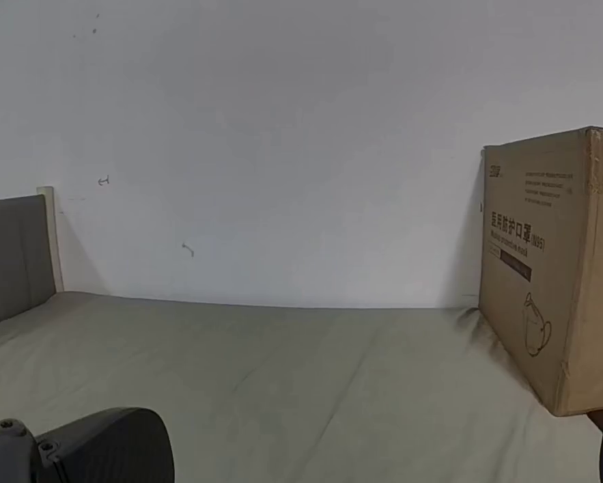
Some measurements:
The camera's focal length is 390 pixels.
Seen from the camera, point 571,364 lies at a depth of 20.4 in.
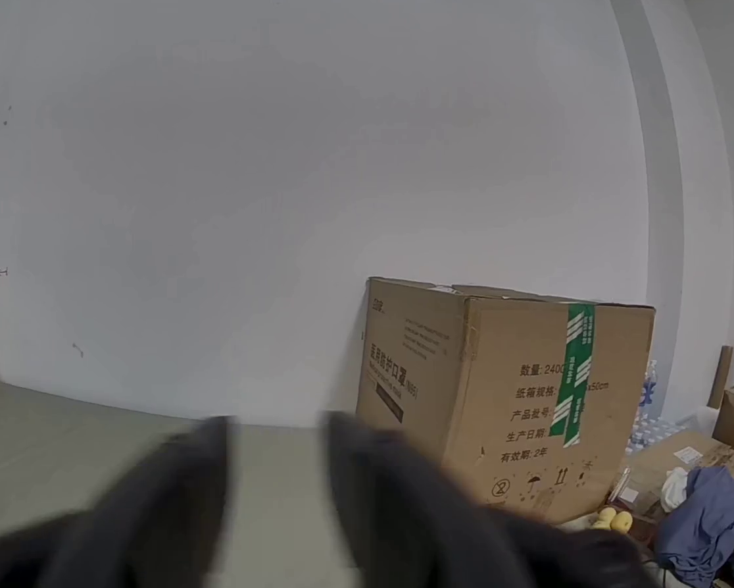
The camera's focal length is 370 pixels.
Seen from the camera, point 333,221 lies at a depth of 44.9 in.
